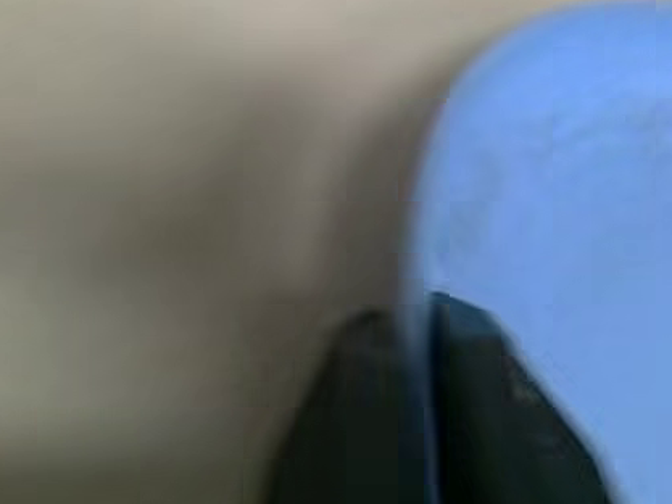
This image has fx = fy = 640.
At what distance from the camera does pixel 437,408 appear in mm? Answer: ~74 millimeters
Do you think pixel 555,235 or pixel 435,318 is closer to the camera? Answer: pixel 435,318
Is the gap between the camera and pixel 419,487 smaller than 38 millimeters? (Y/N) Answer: N
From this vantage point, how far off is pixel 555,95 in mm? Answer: ~134 millimeters
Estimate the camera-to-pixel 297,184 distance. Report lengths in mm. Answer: ~120 millimeters
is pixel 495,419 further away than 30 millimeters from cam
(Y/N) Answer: Y
